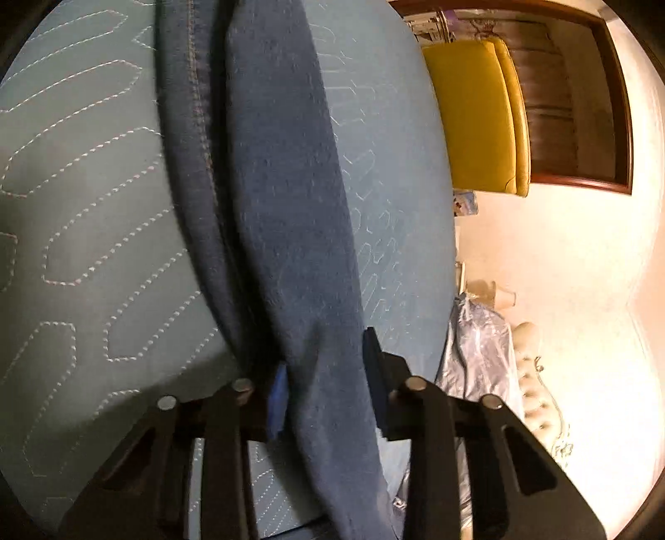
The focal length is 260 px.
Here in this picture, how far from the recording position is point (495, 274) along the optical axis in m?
1.770

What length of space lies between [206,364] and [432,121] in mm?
894

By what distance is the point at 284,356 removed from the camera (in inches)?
4.26

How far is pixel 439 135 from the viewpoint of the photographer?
820 mm

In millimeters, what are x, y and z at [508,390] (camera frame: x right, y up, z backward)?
(825, -548, -868)

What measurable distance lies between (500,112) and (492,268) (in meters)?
1.380

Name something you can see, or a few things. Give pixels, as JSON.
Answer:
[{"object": "leg", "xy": [270, 208]}, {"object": "bed", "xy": [83, 208]}]

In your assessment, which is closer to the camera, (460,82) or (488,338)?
(460,82)

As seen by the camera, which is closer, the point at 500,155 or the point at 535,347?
the point at 500,155

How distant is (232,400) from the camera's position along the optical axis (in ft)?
0.207

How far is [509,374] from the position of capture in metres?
0.915

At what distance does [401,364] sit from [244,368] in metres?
0.066

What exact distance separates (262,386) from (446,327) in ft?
3.744

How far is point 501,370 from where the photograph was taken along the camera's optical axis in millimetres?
933

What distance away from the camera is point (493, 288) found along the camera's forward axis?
181.6 cm

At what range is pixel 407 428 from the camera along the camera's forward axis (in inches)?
2.37

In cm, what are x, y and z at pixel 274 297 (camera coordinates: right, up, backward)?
(-2.3, -1.0, -10.1)

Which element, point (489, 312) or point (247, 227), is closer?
point (247, 227)
